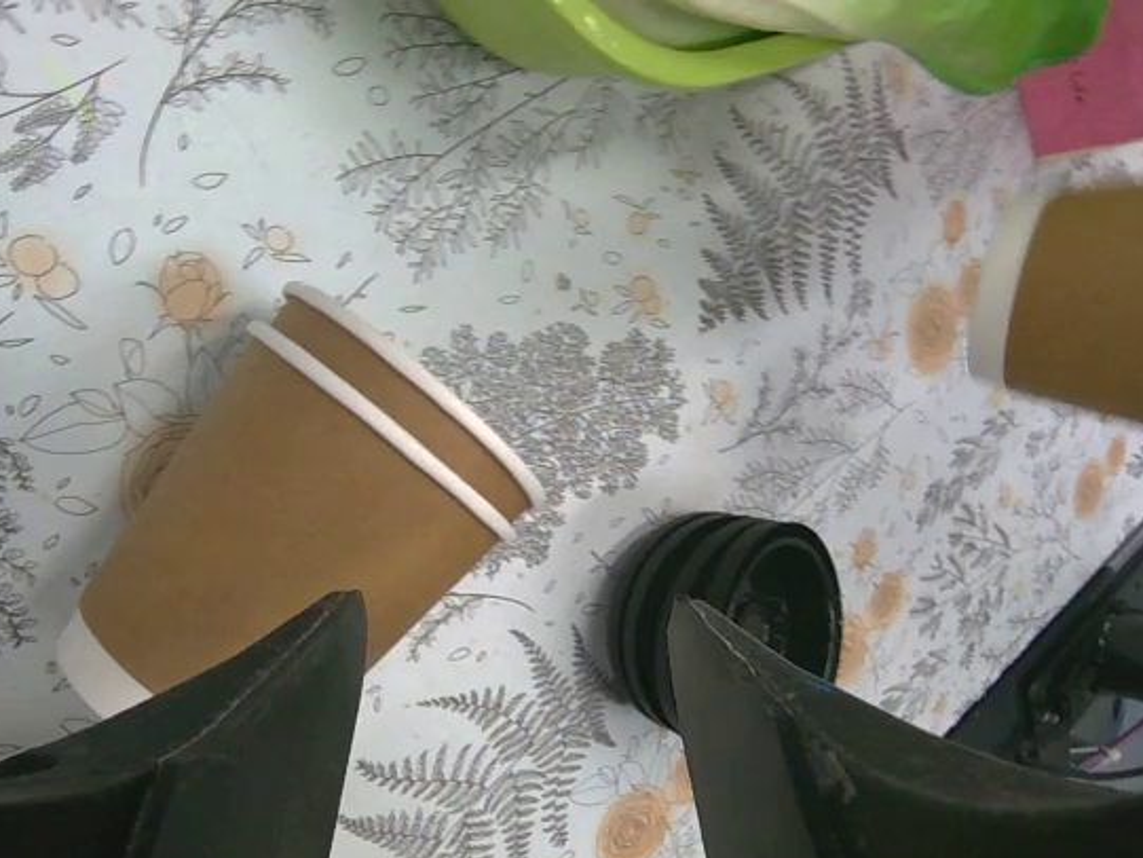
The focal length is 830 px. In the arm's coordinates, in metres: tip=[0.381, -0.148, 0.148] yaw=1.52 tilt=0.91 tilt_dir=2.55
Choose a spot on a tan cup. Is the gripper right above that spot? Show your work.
Tan cup: pixel (1097, 305)
Where the gripper would land: (404, 570)
Offset right in the picture ≈ 0.187 m
Offset up in the picture ≈ 0.066 m
Picture right, in the arm's axes = (cos(yaw), sin(yaw)) = (cos(1.52), sin(1.52)) = (0.051, 0.999)
Picture up, in the arm's axes = (-sin(yaw), cos(yaw)) = (-0.999, 0.051)
Move = offset right × picture right + offset up × picture up = 0.187 × (0.051, 0.999) + 0.066 × (-0.999, 0.051) = (-0.056, 0.190) m
Goal = tip + move = (0.381, -0.148) + (-0.056, 0.190) = (0.325, 0.042) m
Length of the move = √((-0.056)² + 0.190²) = 0.198 m
Lined up (within 0.02 m)? 0.198 ≥ 0.02, so no
